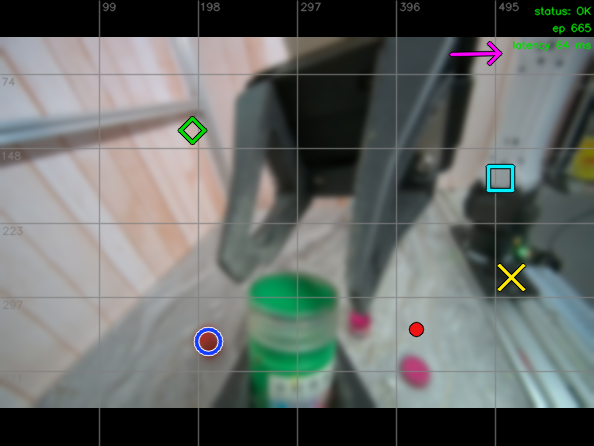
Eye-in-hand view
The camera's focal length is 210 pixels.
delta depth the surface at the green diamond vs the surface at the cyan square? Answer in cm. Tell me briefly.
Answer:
Approximately 35.2 cm.
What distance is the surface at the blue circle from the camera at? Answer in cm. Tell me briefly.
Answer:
Somewhere near 33.9 cm.
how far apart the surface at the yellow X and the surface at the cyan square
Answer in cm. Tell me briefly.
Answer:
About 15.5 cm apart.
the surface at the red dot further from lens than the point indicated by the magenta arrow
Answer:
no
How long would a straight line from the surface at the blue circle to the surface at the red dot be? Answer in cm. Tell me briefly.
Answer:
It's about 33.3 cm.
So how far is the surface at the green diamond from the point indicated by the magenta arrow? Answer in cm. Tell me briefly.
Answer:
Roughly 83.7 cm.
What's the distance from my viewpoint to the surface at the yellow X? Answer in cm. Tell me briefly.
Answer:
It's 34.2 cm away.
